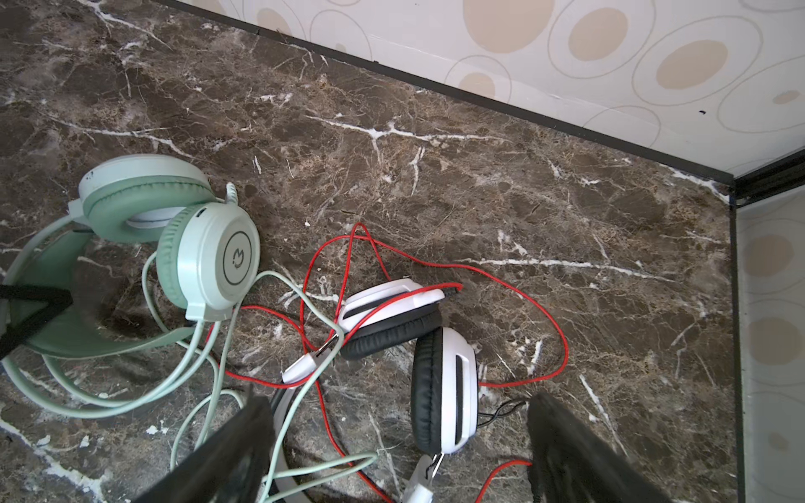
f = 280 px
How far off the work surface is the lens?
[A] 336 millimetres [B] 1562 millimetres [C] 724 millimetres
A
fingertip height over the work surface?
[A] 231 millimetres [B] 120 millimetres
A
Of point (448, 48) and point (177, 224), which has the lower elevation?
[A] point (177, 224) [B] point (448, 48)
B
